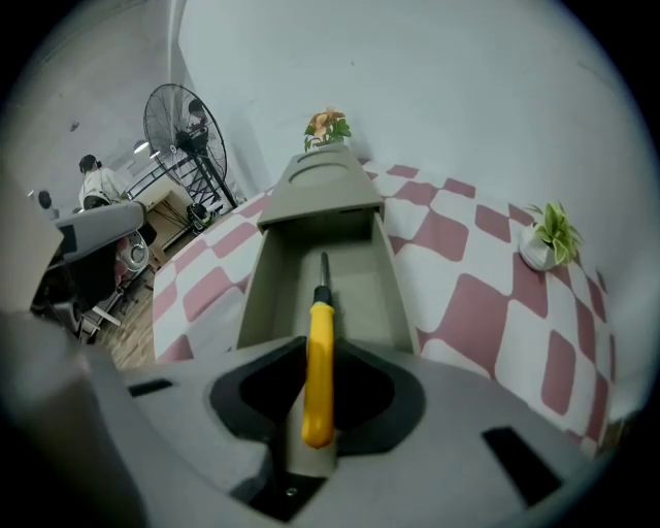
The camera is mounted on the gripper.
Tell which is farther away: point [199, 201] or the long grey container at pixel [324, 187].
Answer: Point [199, 201].
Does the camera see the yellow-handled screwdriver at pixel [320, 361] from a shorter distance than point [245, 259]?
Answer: Yes.
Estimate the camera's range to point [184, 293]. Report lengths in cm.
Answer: 19.0 centimetres.
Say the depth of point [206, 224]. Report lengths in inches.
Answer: 77.8 inches.
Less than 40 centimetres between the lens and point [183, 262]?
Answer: Yes.
